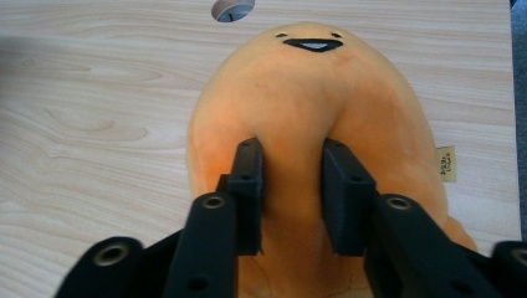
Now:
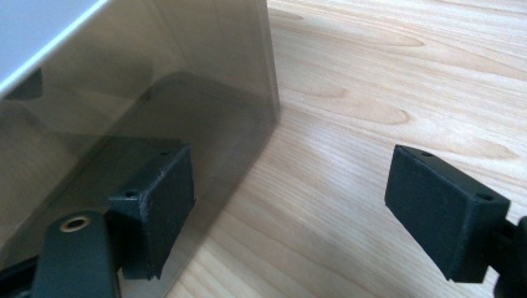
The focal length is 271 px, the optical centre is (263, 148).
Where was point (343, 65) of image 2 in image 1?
[113, 102]
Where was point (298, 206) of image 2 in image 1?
[79, 211]
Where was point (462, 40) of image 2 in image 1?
[183, 68]
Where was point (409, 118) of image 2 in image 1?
[146, 132]
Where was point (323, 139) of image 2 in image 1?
[96, 161]
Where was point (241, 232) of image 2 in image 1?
[43, 240]
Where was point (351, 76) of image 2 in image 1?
[116, 110]
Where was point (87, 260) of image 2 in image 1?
on the gripper
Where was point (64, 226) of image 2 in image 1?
on the gripper
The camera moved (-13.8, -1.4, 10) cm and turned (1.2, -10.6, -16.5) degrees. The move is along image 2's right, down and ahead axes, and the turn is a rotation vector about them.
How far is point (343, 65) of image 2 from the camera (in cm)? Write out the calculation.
In image 1: (113, 102)
Lens distortion: small
Without the rotation = (113, 102) rotated by (-1.2, 10.6, 16.5) degrees = (189, 80)
Shift in x = 189 − 343 = -154 px
Pixels from centre = 189 − 263 = -74 px
Depth = (focal length × move right − pixels from centre × move ahead) ÷ shift = (271 × (-13.8) − (-74) × 10) ÷ (-154) = (-3739.8 − (-740)) ÷ (-154) = -2999.8 ÷ (-154) = 19.5 cm
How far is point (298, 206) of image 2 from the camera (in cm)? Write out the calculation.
In image 1: (79, 211)
Lens distortion: small
Without the rotation = (79, 211) rotated by (-1.2, 10.6, 16.5) degrees = (134, 167)
Shift in x = 134 − 298 = -164 px
Pixels from centre = 134 − 263 = -129 px
Depth = (focal length × move right − pixels from centre × move ahead) ÷ shift = (271 × (-13.8) − (-129) × 10) ÷ (-164) = (-3739.8 − (-1290)) ÷ (-164) = -2449.8 ÷ (-164) = 14.9 cm
